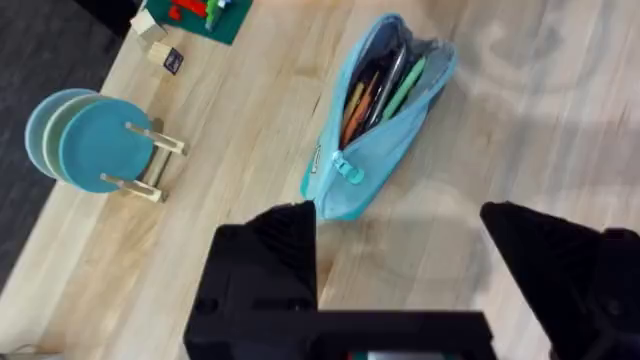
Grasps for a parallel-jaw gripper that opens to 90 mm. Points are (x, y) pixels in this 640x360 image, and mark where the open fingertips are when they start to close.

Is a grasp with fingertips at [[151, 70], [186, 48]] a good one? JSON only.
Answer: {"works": true}

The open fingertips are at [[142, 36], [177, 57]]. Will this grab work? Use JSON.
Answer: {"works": false, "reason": "finger_hits_object"}

